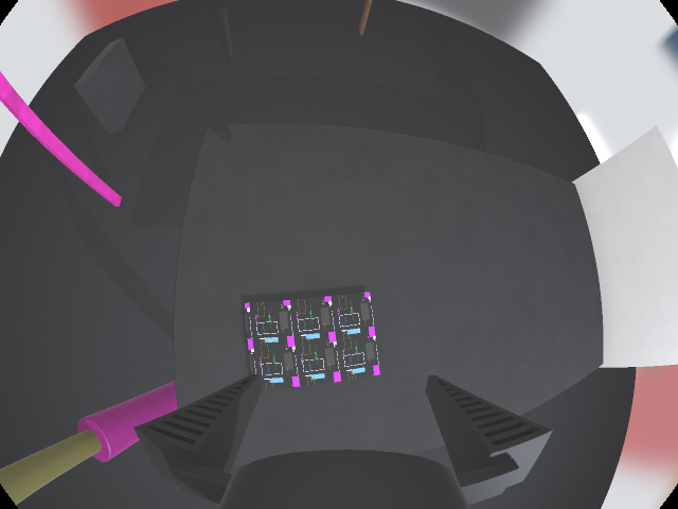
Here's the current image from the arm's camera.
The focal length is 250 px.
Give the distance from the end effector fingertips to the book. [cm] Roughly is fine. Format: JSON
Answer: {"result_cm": 21}
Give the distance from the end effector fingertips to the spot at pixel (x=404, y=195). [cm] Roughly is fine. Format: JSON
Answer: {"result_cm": 36}
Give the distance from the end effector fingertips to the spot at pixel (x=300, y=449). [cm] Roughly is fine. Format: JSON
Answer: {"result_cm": 28}
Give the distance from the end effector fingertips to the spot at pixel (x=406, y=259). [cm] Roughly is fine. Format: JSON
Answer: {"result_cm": 29}
